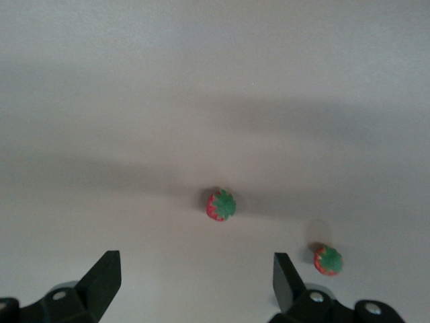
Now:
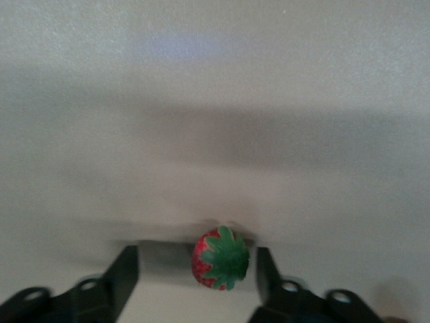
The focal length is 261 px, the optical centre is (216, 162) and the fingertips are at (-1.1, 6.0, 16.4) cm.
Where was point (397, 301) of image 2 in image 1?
[319, 232]
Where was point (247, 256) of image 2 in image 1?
[235, 205]
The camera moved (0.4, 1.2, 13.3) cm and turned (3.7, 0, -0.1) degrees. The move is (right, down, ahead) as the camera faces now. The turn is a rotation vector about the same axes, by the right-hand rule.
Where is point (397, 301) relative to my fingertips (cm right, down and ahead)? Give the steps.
Same point in image 1: (319, 232)
Lens distortion: small
With the camera's turn undone = (319, 232) rotated by (-3.7, 0, 0.1) degrees = (321, 251)
Shift in x = 321 - 397 = -76 px
Pixels from centre = 321 - 216 = 105 px
Depth = (focal length * move right - pixels from centre * move ahead) / shift = (261 * 0.4 - 105 * 13.3) / (-76) = (104.4 - 1396.5) / (-76) = -1292.1 / (-76) = 17.0 cm
Right of the camera ≈ 11.9 cm
Down from the camera ≈ 9.1 cm
Offset = (right, down, depth) - fingertips = (11.9, 9.1, 17.0) - (-1.1, 6.0, 16.4) = (13.0, 3.1, 0.6) cm
Would the fingertips close on that exact spot? no
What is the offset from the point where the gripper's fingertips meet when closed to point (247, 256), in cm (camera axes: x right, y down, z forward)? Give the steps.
Same point in image 1: (235, 205)
Lens distortion: small
With the camera's turn undone = (235, 205) rotated by (-3.7, 0, 0.1) degrees = (235, 223)
Shift in y = 223 - 256 = -33 px
Pixels from centre = 223 - 162 = 61 px
Depth = (focal length * move down - pixels from centre * move ahead) / shift = (261 * 1.2 - 61 * 13.3) / (-33) = (313.2 - 811.3) / (-33) = -498.1 / (-33) = 15.1 cm
Right of the camera = (x - centre x) * depth / focal length = (247 - 216) * 15.1 / 261 = 1.8 cm
Down from the camera = (y - centre y) * depth / focal length = (256 - 162) * 15.1 / 261 = 5.4 cm
Offset = (right, down, depth) - fingertips = (1.8, 5.4, 15.1) - (-1.1, 6.0, 16.4) = (2.9, -0.6, -1.3) cm
Would the fingertips close on that exact spot? maybe
